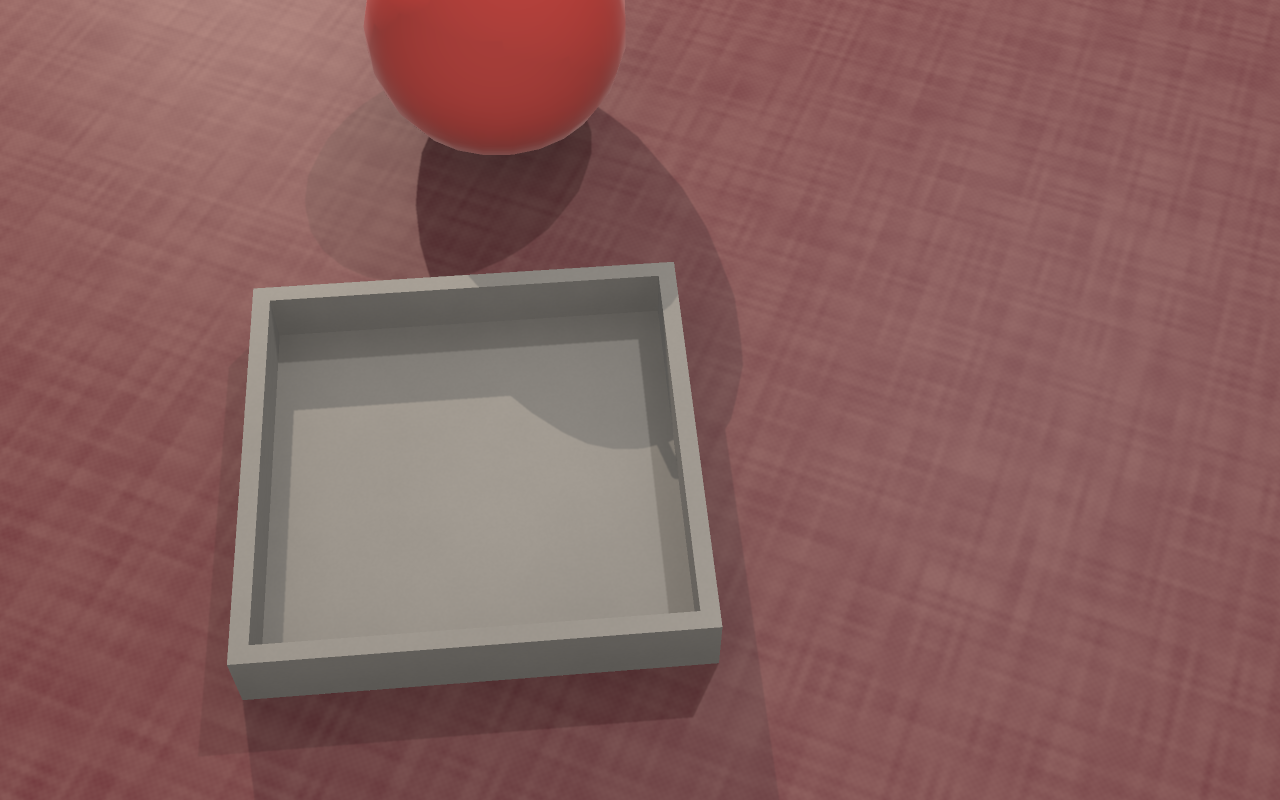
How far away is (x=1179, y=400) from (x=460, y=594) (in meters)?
0.180

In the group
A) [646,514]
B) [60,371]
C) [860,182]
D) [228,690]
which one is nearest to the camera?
[228,690]

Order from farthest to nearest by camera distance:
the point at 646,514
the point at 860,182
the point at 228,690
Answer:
the point at 860,182 → the point at 646,514 → the point at 228,690

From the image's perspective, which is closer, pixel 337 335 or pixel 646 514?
pixel 646 514

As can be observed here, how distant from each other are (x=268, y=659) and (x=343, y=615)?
0.082 feet

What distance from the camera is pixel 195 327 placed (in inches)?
15.78

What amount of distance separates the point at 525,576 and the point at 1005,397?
0.412ft

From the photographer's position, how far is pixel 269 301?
0.385m

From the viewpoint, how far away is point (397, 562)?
0.358m

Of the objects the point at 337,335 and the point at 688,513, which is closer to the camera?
the point at 688,513

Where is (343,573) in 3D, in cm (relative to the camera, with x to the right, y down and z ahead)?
(-6.6, 3.9, 35.6)

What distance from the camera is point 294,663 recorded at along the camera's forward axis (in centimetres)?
33.0

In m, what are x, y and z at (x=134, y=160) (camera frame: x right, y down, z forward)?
(-0.137, -0.065, 0.435)

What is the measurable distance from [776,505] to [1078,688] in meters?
0.078

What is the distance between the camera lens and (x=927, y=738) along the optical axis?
0.337 m

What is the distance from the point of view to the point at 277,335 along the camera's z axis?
0.392 m

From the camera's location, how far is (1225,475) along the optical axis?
376mm

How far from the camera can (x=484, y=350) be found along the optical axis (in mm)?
393

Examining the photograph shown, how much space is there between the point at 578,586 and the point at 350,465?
6.3 centimetres

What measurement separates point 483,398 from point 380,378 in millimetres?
26

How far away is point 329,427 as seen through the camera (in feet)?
1.244

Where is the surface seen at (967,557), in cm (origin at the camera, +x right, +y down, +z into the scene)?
(7.4, 3.6, 36.3)
